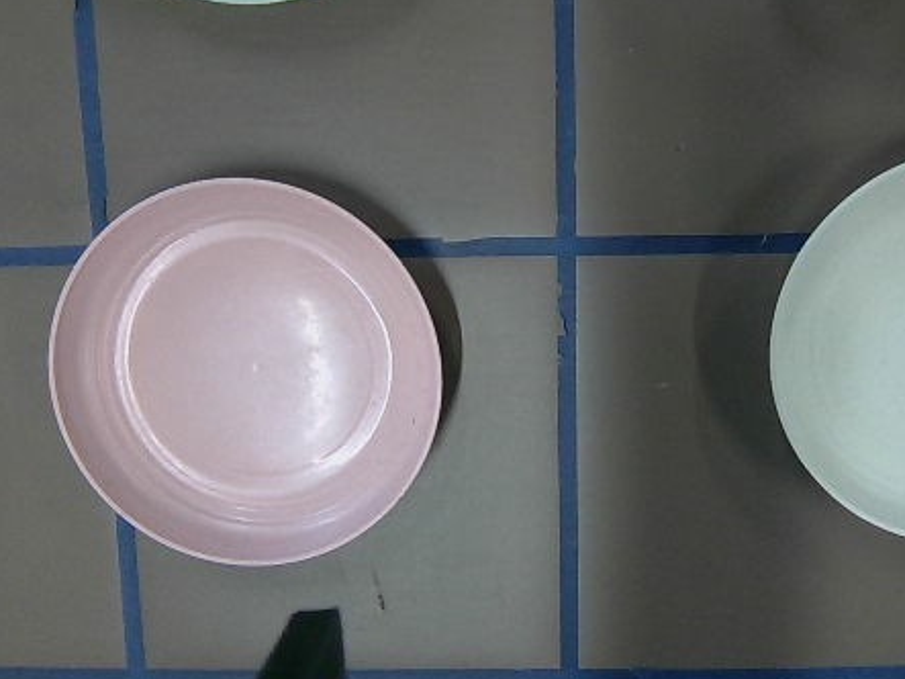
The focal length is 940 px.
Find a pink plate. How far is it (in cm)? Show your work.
Position in the image: (246, 373)
Edges: (104, 231), (385, 513)
Span in pixels = √((385 − 104)² + (513 − 231)²) = 398 px
Physical span ≈ 20.1 cm
Distance = focal length × physical span / span in pixels = 940 × 20.1 / 398 = 47.5 cm
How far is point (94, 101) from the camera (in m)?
0.483
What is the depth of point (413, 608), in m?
0.521
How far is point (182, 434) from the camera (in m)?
0.505
